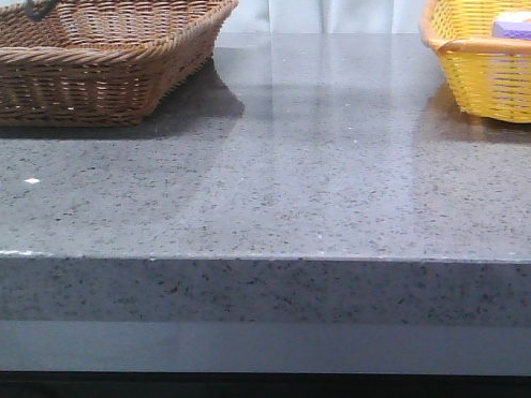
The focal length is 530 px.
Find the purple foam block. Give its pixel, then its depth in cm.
(514, 31), 38.7 cm
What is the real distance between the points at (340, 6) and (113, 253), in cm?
65.0
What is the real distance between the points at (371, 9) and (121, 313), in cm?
68.3
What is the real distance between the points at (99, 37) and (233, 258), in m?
0.533
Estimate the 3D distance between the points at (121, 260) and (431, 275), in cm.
14.9
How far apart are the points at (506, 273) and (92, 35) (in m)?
0.612
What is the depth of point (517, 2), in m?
0.678
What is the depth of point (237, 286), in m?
0.257
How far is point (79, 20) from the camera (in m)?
0.663
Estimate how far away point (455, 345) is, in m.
0.294
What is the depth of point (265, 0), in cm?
82.0
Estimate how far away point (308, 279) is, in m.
0.255
